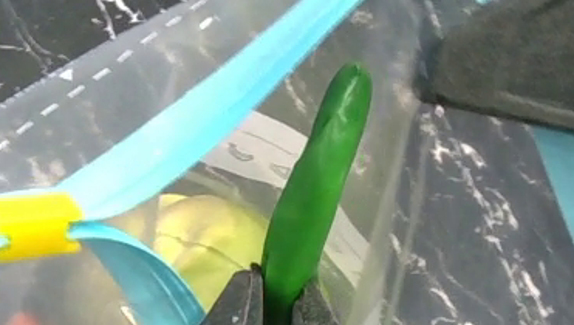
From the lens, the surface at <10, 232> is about 10 cm away.
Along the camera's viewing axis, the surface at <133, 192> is 11 cm out.
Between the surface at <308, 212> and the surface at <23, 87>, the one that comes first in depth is the surface at <308, 212>.
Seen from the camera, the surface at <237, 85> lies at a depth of 12 cm.
